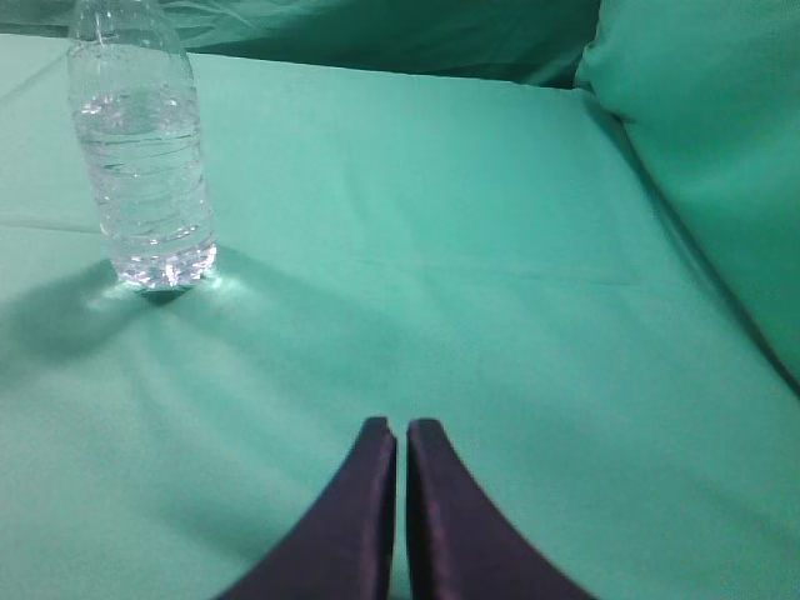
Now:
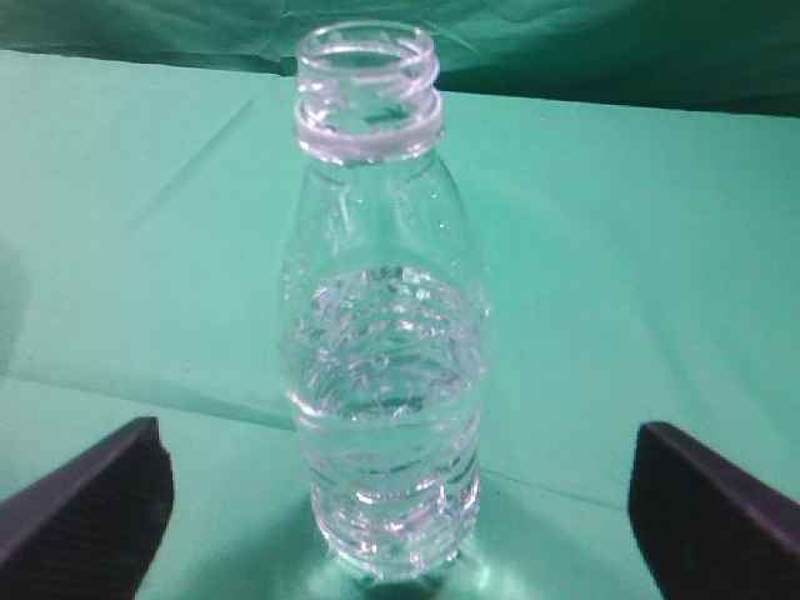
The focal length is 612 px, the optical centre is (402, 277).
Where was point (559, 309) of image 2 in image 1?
[292, 173]
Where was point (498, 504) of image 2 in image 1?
[232, 256]
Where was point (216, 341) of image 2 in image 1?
[35, 192]
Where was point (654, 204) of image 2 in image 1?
[368, 122]
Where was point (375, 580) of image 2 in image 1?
[147, 289]
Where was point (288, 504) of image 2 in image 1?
[90, 262]
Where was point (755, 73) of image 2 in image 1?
[450, 50]
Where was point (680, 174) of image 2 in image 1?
[389, 106]
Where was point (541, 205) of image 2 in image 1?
[292, 122]
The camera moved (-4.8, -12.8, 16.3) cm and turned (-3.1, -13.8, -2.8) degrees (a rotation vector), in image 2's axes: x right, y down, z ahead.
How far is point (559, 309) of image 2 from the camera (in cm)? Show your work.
Same point in image 1: (292, 173)
Lens distortion: small
Without the rotation = (292, 173) rotated by (3.1, 13.8, 2.8) degrees = (446, 138)
Disparity in y = 138 − 309 = -171 px
Pixels from centre = 138 − 277 = -139 px
Depth = (focal length × move down − pixels from centre × move ahead) ÷ disparity = (612 × (-12.8) − (-139) × 16.3) ÷ (-171) = (-7833.6 − (-2265.7)) ÷ (-171) = -5567.9 ÷ (-171) = 32.6 cm
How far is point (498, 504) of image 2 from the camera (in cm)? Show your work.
Same point in image 1: (232, 256)
Lens distortion: small
Without the rotation = (232, 256) rotated by (3.1, 13.8, 2.8) degrees = (385, 219)
Disparity in y = 219 − 504 = -285 px
Pixels from centre = 219 − 277 = -58 px
Depth = (focal length × move down − pixels from centre × move ahead) ÷ disparity = (612 × (-12.8) − (-58) × 16.3) ÷ (-285) = (-7833.6 − (-945.4)) ÷ (-285) = -6888.2 ÷ (-285) = 24.2 cm
